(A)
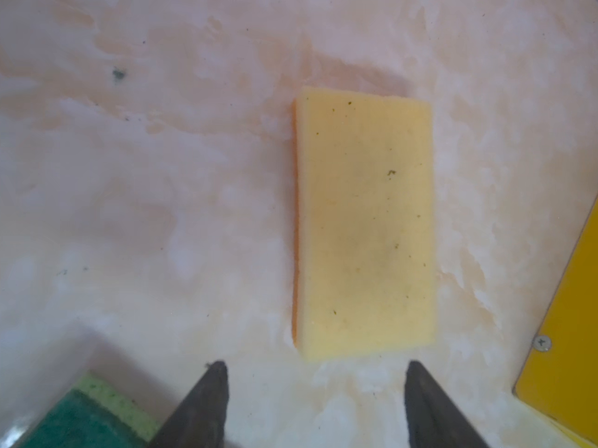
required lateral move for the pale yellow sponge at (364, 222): right
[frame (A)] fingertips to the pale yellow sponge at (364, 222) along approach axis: 64 mm
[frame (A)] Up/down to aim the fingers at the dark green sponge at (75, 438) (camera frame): down
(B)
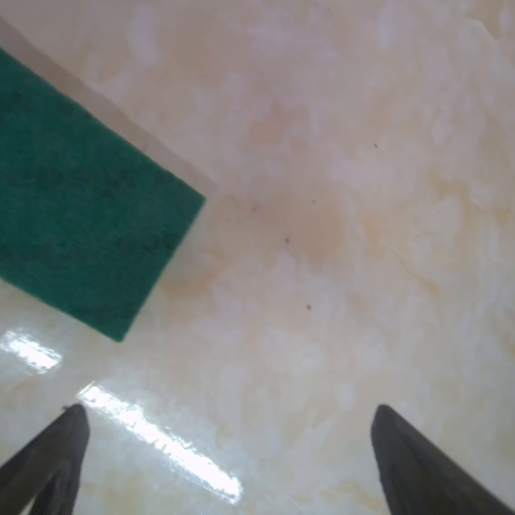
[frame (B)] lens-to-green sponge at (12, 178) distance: 110 mm
